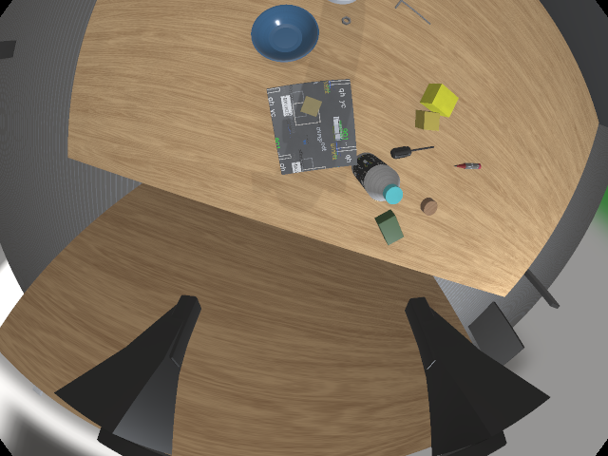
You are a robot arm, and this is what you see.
How should I move, left or right, to get my gripper in line with the box near [311, 132]?
[A] left [B] right
=> [B]
Could you say whether the spot at pixel [267, 176] or the bottle near [377, 179] is closer to the end effector tips?
[A] the bottle near [377, 179] [B] the spot at pixel [267, 176]
=> [A]
What lateral offset separates the block near [311, 105] from the gripper's fingertips? Use millimeters.
=> Right 11 millimetres.
If the end effector wanted to touch the spot at pixel [241, 123], how should it shift along each of its own axes?
[A] left 125 millimetres, then down 50 millimetres, then forward 399 millimetres [B] left 125 millimetres, then up 50 millimetres, then forward 399 millimetres [C] right 125 millimetres, then down 50 millimetres, then forward 399 millimetres [D] right 125 millimetres, then up 50 millimetres, then forward 399 millimetres
=> [B]
Please say if the screwdriver near [405, 151] is on the left or right of the tool.
[A] right [B] left
=> [A]
Would moving the gripper 200 millimetres in its pointing direction leave it still before the box near [311, 132]?
[A] Yes [B] No
=> [A]
